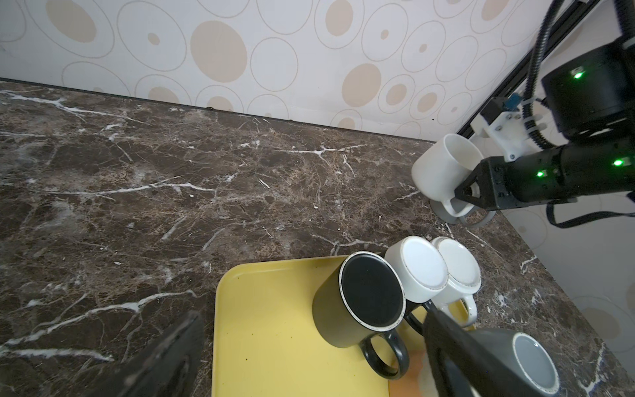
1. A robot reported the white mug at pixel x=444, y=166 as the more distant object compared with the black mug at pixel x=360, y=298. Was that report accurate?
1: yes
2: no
1
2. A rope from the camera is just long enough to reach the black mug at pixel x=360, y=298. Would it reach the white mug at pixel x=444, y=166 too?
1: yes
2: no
2
